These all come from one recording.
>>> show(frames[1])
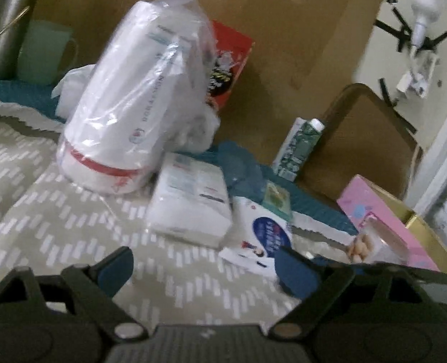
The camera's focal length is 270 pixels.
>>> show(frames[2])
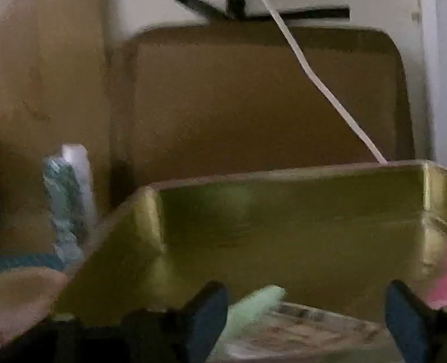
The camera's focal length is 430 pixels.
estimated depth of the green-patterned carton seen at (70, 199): 449 mm
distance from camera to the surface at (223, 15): 466 mm
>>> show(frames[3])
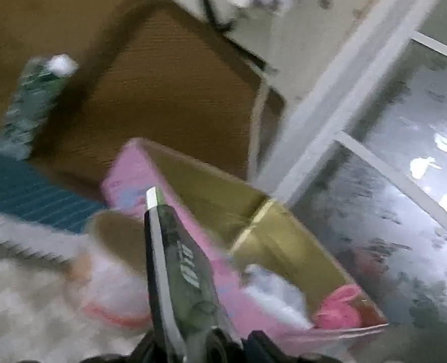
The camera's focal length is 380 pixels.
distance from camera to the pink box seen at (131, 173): 411 mm
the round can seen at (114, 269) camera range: 233 mm
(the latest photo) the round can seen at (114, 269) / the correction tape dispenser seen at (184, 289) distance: 121 mm
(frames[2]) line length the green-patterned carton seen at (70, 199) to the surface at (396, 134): 381 mm
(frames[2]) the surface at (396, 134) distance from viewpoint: 482 mm
